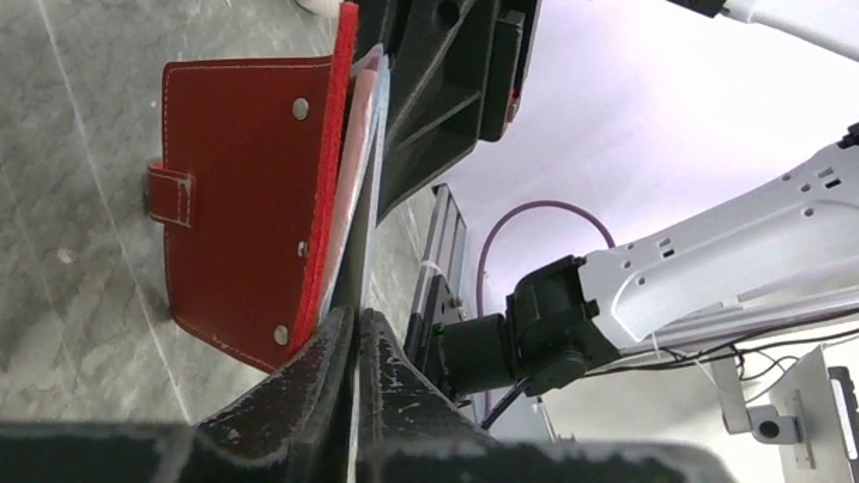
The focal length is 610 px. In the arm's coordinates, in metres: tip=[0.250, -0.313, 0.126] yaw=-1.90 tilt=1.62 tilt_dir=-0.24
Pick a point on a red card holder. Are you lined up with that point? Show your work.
Red card holder: pixel (242, 179)
Going straight down, the gripper lands at: (39, 422)
Gap right in the image ≈ -0.012 m, after correcting for the viewing angle (in raw pixels, the point is right of the landing spot)
Gap up in the image ≈ 0.063 m
Image right, in the arm's axes = (cos(yaw), sin(yaw)) = (cos(-1.90), sin(-1.90)) = (-0.323, -0.946)
Image up, in the arm's axes = (-sin(yaw), cos(yaw)) = (0.946, -0.323)
Move = gap right · image right + gap up · image up = -0.012 · (-0.323, -0.946) + 0.063 · (0.946, -0.323) = (0.063, -0.009) m
Goal = tip + move = (0.250, -0.313) + (0.063, -0.009) = (0.313, -0.322) m
Distance to move = √(0.063² + (-0.009)²) = 0.064 m
Lined up (within 0.02 m)? 0.064 ≥ 0.02, so no
